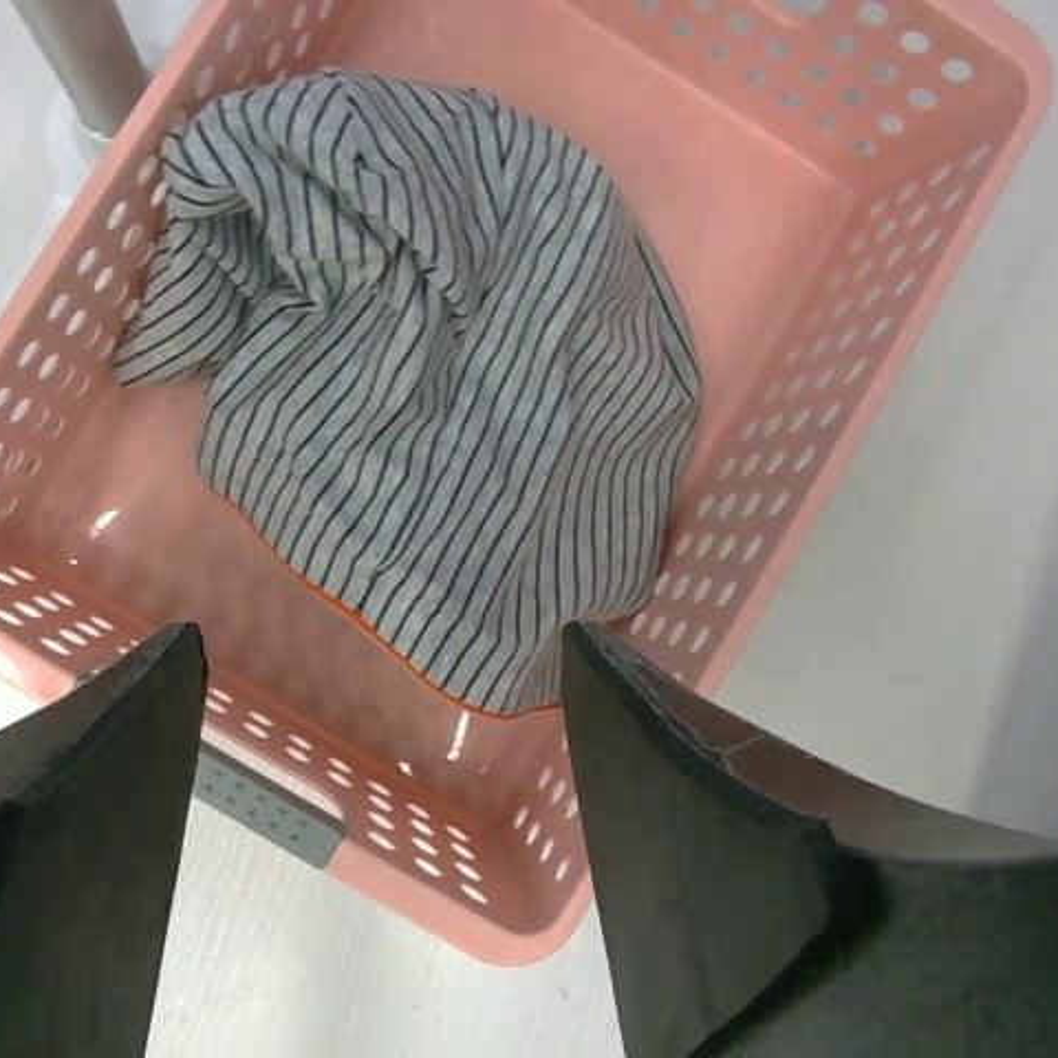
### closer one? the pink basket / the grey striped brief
Should be the grey striped brief.

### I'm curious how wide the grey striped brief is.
Best guess: 19.5 centimeters.

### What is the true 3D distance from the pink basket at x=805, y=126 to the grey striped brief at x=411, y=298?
About 17.2 centimeters apart.

